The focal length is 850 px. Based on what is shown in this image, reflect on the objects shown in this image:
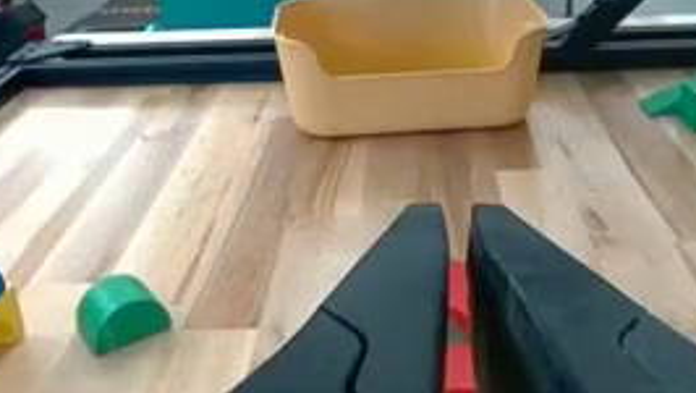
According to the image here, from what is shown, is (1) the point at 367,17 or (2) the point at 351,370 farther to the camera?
(1) the point at 367,17

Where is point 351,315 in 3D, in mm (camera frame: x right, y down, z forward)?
(0, 10, 76)

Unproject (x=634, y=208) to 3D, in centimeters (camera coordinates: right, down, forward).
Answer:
(17.3, 0.6, 50.8)

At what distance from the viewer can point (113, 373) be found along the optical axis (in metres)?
0.398

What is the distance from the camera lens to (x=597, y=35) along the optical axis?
2.386 feet

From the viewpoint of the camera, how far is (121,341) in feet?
1.362

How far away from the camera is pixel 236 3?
65.65 inches

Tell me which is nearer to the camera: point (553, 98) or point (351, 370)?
point (351, 370)

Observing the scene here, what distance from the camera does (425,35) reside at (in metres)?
0.705

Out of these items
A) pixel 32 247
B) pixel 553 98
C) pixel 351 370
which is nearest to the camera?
pixel 351 370

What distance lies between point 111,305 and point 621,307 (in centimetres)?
36.5

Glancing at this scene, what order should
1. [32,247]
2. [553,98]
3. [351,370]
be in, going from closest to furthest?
[351,370], [32,247], [553,98]

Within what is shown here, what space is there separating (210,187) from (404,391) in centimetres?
51.7

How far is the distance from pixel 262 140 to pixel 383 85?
0.102m

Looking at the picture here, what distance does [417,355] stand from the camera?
0.069m

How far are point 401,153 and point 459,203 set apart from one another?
85mm

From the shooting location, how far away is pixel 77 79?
2.549 ft

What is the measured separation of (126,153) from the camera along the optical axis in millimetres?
629

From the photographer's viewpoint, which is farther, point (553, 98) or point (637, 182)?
point (553, 98)

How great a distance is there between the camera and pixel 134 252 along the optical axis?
49.6cm

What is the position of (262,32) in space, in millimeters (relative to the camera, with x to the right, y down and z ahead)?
(-83, -162, 828)

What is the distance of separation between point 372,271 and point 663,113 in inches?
23.70

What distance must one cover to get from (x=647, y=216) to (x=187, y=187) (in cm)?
29.4
